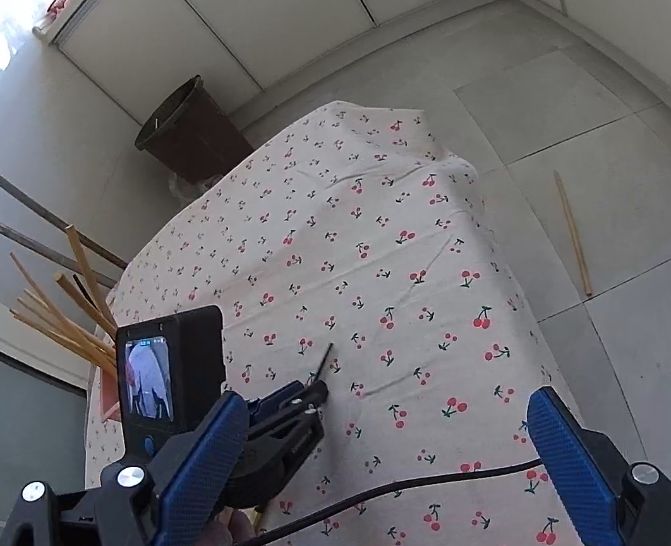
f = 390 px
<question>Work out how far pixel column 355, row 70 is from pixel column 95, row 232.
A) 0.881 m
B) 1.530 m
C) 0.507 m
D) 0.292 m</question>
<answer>A)</answer>
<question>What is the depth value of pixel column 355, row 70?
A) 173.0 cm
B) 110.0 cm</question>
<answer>B)</answer>
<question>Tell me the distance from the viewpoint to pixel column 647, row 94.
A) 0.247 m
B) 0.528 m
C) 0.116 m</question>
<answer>B)</answer>
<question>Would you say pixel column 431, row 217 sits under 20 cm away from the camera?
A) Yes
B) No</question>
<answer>B)</answer>
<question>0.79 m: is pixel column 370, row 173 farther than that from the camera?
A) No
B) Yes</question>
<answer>A)</answer>
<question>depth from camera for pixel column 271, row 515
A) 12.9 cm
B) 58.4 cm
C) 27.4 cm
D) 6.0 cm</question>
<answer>C)</answer>
